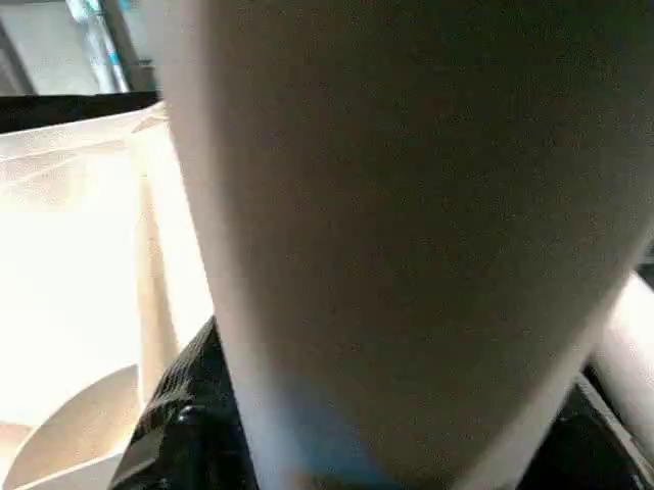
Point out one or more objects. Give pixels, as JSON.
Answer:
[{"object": "leg", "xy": [409, 235]}]

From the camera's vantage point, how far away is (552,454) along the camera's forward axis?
2.48 inches

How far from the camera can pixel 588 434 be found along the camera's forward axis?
0.196ft

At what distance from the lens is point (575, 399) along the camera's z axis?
0.06 metres

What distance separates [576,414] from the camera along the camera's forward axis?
62mm

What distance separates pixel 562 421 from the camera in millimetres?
62
